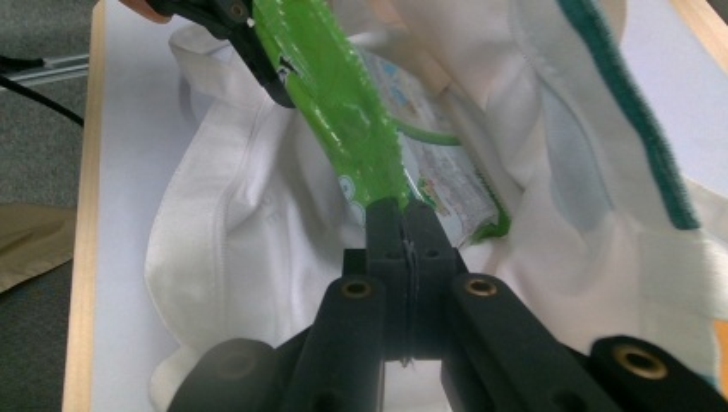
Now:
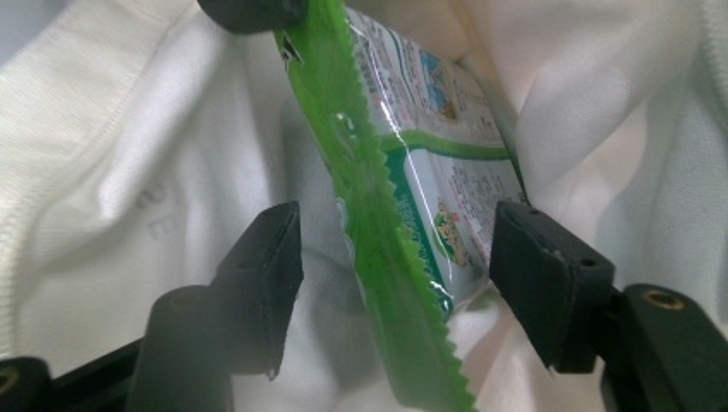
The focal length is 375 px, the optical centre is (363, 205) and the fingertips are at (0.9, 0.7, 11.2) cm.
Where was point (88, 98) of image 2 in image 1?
[228, 154]
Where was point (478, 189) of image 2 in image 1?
[443, 166]
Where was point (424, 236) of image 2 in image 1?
[413, 195]
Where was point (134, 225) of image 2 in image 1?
[260, 216]
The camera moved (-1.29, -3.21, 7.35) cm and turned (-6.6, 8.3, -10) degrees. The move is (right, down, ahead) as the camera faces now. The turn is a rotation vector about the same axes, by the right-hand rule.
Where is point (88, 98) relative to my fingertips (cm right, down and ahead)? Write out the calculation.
In image 1: (228, 154)
Lens distortion: small
Corrected for the turn = (228, 154) rotated by (6.6, -8.3, 10) degrees = (174, 74)
Disparity in x = 174 - 88 = 86 px
Pixels from centre = 174 - 363 = -189 px
Depth = (focal length · move right - pixels from centre · move ahead) / disparity = (375 · (-1.29) - (-189) · 7.35) / 86 = (-483.75 - (-1389.15)) / 86 = 905.4 / 86 = 10.5 cm
Right of the camera = (x - centre x) · depth / focal length = (88 - 363) · 10.5 / 375 = -7.7 cm
Down from the camera = (y - centre y) · depth / focal length = (98 - 205) · 10.5 / 375 = -3.0 cm
Offset = (right, down, depth) - fingertips = (-7.7, -3.0, 10.5) - (0.9, 0.7, 11.2) = (-8.6, -3.7, -0.7) cm
Between the fingers? no
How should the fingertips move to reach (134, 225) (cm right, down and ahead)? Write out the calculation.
In image 1: (260, 216)
Lens distortion: small
Corrected for the turn = (260, 216) rotated by (6.6, -8.3, 10) degrees = (202, 148)
Disparity in y = 148 - 225 = -77 px
Pixels from centre = 148 - 205 = -57 px
Depth = (focal length · move down - pixels from centre · move ahead) / disparity = (375 · (-3.21) - (-57) · 7.35) / (-77) = (-1203.75 - (-418.95)) / (-77) = -784.8 / (-77) = 10.2 cm
Right of the camera = (x - centre x) · depth / focal length = (134 - 363) · 10.2 / 375 = -6.2 cm
Down from the camera = (y - centre y) · depth / focal length = (225 - 205) · 10.2 / 375 = 0.5 cm
Offset = (right, down, depth) - fingertips = (-6.2, 0.5, 10.2) - (0.9, 0.7, 11.2) = (-7.1, -0.2, -1.0) cm
Between the fingers? no
